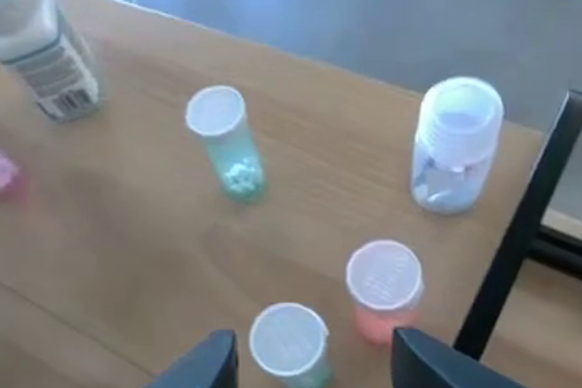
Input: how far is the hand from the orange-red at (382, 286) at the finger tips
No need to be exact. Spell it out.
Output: three inches
